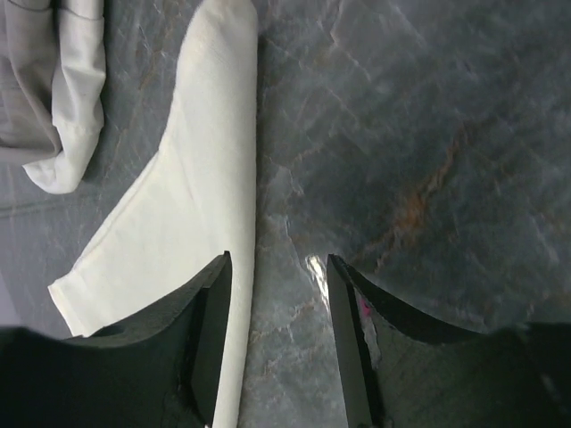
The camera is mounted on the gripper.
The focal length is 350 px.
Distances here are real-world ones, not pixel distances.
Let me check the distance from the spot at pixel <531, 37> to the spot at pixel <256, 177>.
4.8 inches
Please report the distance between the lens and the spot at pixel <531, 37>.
3.9 inches
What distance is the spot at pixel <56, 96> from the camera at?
9.7 inches
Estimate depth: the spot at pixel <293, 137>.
6.3 inches
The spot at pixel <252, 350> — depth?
8.4 inches
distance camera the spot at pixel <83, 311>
15.7 inches
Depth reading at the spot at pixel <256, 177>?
7.1 inches
